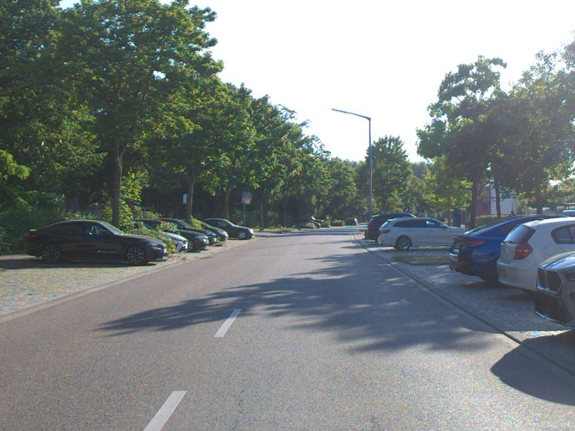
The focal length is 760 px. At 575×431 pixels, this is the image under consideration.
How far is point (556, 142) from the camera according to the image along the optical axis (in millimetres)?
27874

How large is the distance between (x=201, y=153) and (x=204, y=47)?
12173mm

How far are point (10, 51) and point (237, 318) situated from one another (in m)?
27.2

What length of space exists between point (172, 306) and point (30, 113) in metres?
22.0

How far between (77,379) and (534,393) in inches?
171

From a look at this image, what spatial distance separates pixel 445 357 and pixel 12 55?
1363 inches

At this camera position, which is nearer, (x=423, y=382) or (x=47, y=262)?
(x=423, y=382)

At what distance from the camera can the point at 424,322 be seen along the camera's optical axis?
11.2 meters

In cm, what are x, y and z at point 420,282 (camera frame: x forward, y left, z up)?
(1811, -319, -153)

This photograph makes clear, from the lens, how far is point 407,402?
6.36 meters

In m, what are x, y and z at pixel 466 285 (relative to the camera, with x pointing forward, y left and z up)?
(16.81, -3.99, -1.49)

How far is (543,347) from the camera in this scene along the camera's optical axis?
8817mm

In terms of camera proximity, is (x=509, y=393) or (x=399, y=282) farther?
(x=399, y=282)

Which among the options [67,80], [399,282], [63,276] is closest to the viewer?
[399,282]

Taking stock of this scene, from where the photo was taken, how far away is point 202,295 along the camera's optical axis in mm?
15529

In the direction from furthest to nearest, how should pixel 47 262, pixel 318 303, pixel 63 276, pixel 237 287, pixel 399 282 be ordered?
pixel 47 262 → pixel 63 276 → pixel 399 282 → pixel 237 287 → pixel 318 303

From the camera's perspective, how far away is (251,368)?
7710 millimetres

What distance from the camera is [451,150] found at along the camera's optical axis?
26.0 m

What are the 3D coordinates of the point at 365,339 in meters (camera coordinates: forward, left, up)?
(9.61, -0.99, -1.50)

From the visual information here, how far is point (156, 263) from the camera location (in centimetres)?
2897

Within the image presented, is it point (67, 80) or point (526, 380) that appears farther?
point (67, 80)

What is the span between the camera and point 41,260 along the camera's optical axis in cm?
2844

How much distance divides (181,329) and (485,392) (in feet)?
16.9
